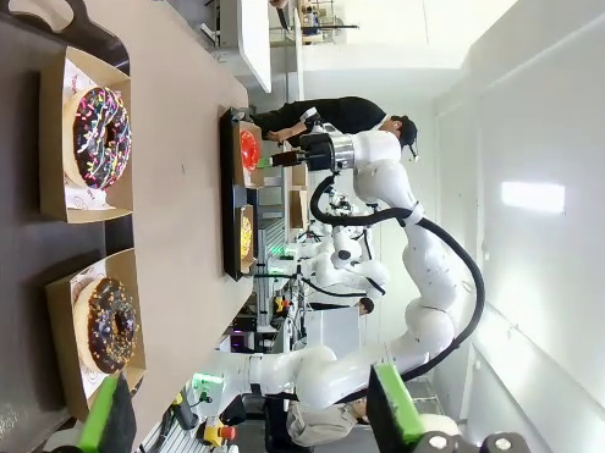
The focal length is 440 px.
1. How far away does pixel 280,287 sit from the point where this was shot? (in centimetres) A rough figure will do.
Estimated at 287cm.
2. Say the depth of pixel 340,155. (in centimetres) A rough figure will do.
Somewhere near 104cm.
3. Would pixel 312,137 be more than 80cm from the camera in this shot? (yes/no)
yes
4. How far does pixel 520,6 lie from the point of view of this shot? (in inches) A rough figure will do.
Pixel 520,6 sits about 106in away.
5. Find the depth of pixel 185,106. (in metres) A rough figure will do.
Looks like 0.74m.
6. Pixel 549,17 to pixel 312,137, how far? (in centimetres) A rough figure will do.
231cm
